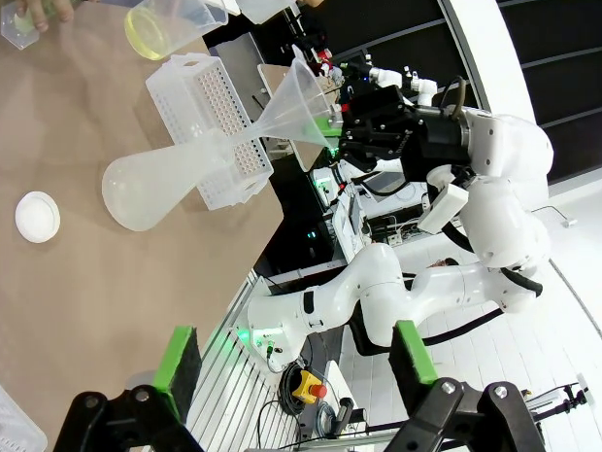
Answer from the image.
pixel 243,151 depth value: 76.6 centimeters
viewer distance to pixel 54,436: 22.8 centimeters
pixel 12,227 depth from viewpoint: 26.4 centimeters
pixel 215,398 distance from viewpoint: 66.0 centimeters
closer one (pixel 205,271, pixel 146,282): pixel 146,282
line length pixel 205,271 to pixel 243,151: 32.0 centimeters
